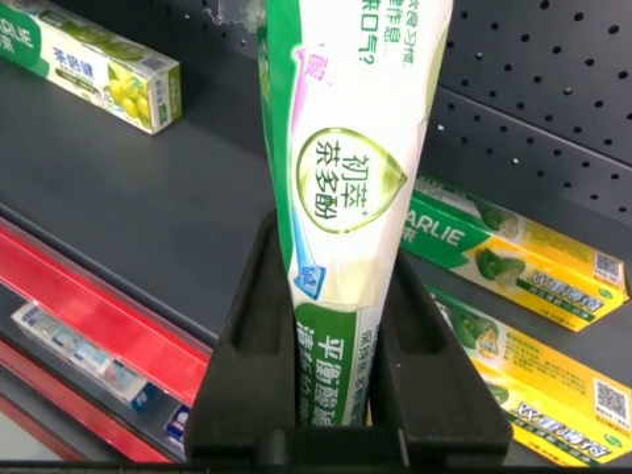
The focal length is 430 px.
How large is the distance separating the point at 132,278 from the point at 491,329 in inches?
8.48

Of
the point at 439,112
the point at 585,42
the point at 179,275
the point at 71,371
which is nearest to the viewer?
the point at 179,275

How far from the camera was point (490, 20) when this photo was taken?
13.55 inches

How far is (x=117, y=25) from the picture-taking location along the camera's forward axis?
45.6 cm

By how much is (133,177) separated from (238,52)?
21.2 centimetres

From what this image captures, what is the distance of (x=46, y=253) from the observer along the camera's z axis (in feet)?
0.864

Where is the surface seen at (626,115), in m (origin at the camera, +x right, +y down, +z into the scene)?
(0.242, -0.095, 0.349)

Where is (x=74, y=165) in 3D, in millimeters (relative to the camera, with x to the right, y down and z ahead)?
(-186, -55, 320)

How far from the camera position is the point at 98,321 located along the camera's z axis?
0.872ft

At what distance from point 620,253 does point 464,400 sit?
385 mm

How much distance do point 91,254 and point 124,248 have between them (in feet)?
0.067

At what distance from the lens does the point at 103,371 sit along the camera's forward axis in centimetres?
57.8

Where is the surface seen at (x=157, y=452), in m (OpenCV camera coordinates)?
(-0.220, 0.297, 0.579)

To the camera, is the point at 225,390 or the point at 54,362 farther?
the point at 54,362

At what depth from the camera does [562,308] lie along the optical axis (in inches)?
11.97

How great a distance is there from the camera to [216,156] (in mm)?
354

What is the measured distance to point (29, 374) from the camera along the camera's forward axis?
634 mm

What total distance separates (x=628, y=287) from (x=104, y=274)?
333 mm

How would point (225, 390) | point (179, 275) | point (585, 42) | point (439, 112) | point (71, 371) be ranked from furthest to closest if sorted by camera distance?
point (71, 371), point (439, 112), point (585, 42), point (179, 275), point (225, 390)

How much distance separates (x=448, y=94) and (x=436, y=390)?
36.9cm

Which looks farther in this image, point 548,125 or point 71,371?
point 71,371

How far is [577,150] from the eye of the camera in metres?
0.382
